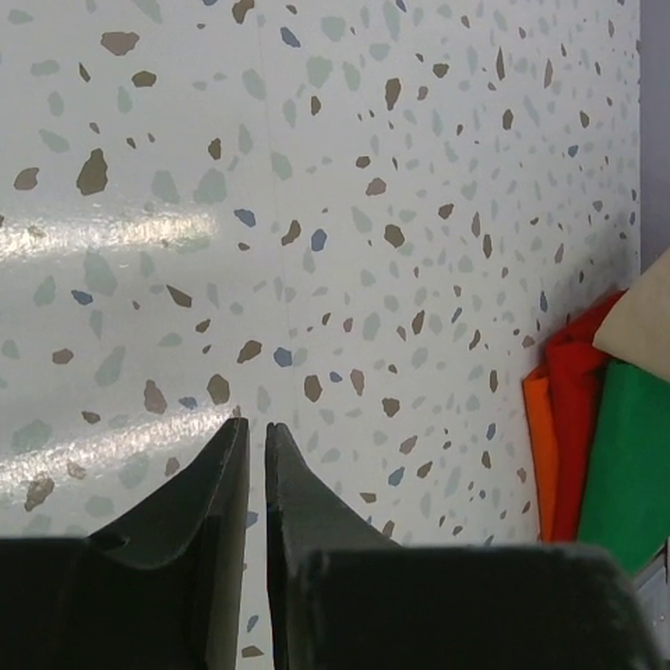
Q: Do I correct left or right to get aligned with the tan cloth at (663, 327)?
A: right
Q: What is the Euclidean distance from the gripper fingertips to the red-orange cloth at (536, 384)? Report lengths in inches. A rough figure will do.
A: 17
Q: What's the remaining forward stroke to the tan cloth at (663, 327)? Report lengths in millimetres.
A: 225
